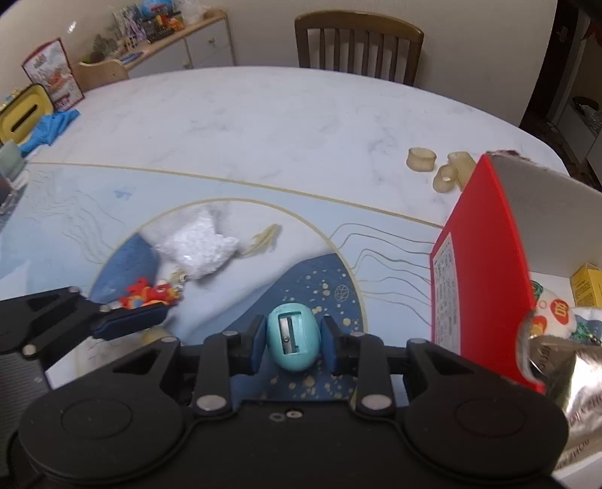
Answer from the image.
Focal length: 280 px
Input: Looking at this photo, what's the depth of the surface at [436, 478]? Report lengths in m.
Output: 0.033m.
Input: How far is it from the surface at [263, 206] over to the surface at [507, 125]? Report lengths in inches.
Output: 16.6in.
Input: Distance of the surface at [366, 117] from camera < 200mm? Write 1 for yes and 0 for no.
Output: 0
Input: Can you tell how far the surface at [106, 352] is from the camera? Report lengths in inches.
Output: 7.3in.
